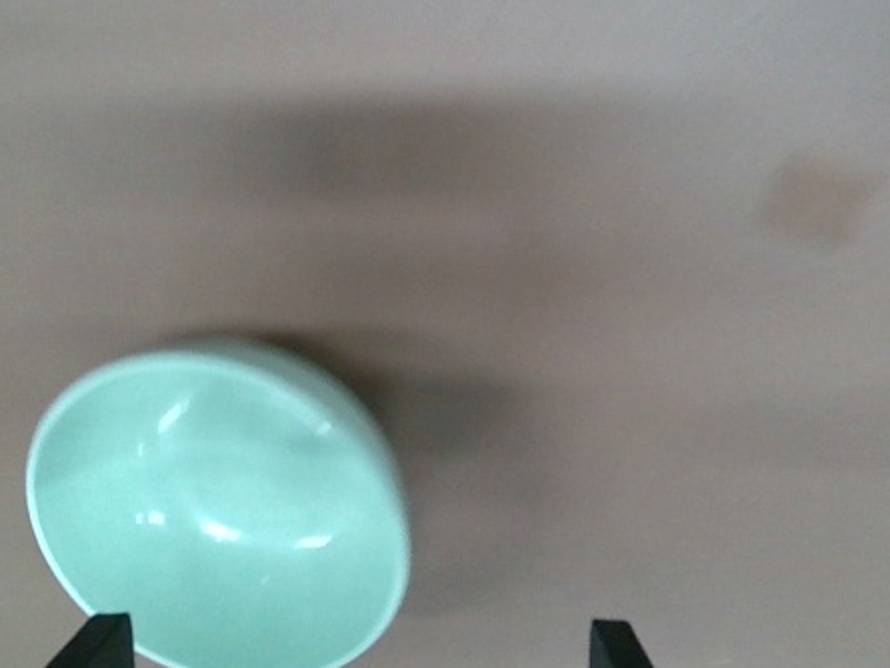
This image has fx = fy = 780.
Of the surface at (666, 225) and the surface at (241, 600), the surface at (241, 600) is higher.
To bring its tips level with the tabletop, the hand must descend 132 mm.
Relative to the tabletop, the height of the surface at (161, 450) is 18 mm.
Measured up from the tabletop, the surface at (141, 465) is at 23 mm.
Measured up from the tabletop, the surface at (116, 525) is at 37 mm.
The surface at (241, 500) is 17 mm above the tabletop.
